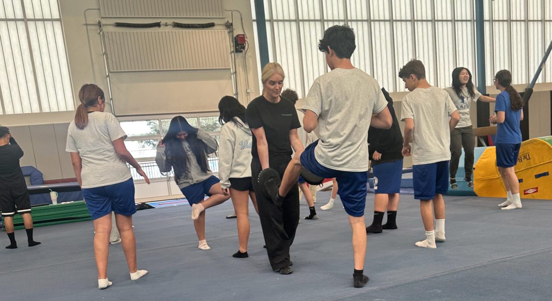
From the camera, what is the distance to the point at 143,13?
9555 mm

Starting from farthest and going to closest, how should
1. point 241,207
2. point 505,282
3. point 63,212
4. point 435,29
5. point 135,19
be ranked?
point 435,29
point 135,19
point 63,212
point 241,207
point 505,282

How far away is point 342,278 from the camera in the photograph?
7.73 feet

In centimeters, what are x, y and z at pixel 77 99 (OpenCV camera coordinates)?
(-446, -114, 920)

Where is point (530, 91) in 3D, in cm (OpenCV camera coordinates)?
(372, -87, 598)

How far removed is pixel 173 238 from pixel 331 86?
115 inches

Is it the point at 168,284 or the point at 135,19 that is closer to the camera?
the point at 168,284

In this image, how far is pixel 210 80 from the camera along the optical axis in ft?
33.1

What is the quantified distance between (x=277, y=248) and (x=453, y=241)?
1.39 metres

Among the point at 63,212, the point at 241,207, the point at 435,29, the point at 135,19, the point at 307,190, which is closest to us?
the point at 241,207

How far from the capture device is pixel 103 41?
922cm

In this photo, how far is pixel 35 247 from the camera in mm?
4664

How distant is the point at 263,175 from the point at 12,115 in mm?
8742

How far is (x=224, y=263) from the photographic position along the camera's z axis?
9.91 ft

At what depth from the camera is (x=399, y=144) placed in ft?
11.8

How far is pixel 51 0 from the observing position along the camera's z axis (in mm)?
9078

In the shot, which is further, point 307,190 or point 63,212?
point 63,212

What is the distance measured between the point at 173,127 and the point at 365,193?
74.2 inches

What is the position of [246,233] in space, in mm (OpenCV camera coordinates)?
(-225, 632, 3102)

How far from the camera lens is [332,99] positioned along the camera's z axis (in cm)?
213

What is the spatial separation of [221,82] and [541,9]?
10.5 metres

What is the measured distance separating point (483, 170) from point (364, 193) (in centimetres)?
361
